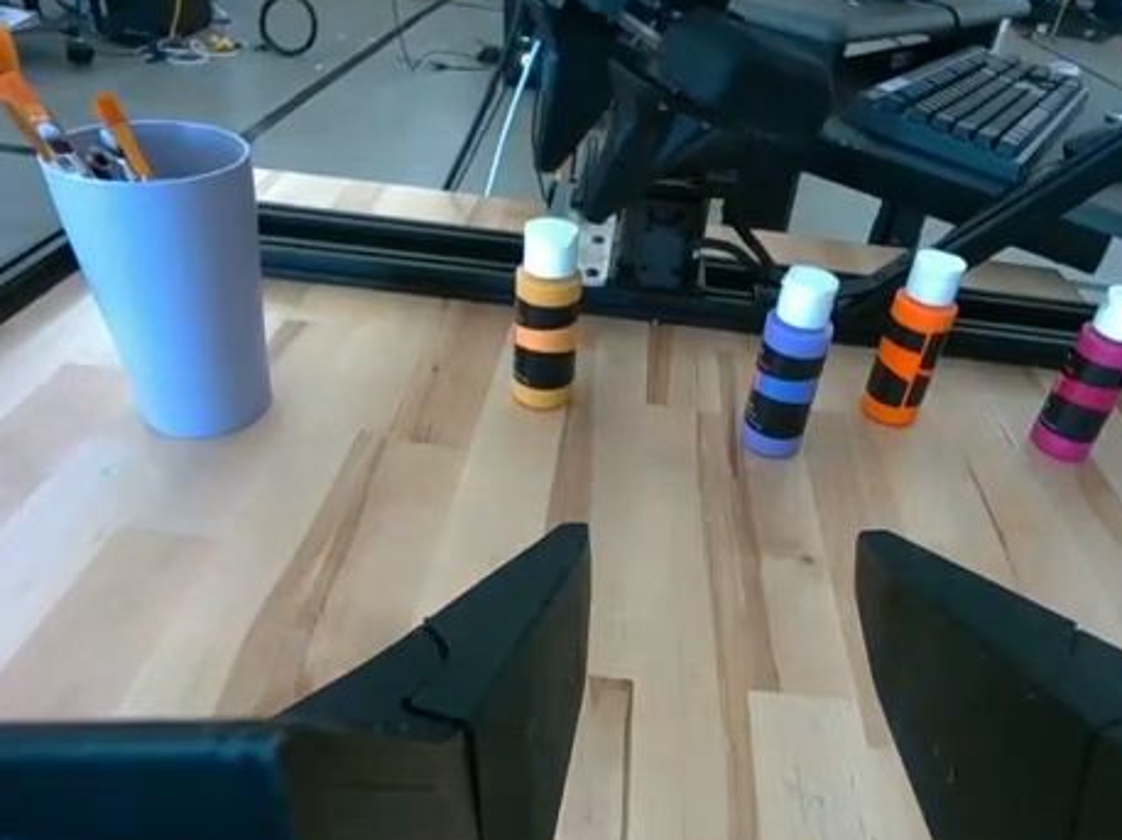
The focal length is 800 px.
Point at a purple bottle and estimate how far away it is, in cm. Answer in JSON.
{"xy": [797, 339], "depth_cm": 38.6}
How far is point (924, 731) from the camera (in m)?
0.086
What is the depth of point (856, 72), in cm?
77.6
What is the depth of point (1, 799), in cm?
3.6
